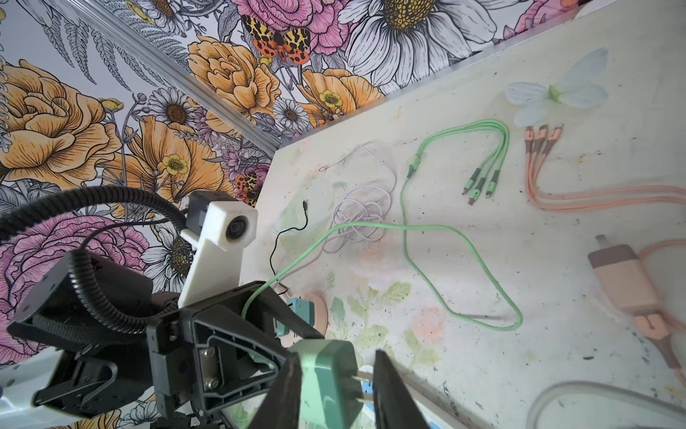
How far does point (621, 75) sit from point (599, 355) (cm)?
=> 29.3
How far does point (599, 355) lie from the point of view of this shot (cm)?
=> 21.4
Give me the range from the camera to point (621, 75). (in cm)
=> 27.9
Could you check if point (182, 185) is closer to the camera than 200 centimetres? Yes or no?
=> Yes
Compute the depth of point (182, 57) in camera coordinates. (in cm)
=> 68.2
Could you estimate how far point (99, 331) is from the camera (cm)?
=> 18.6
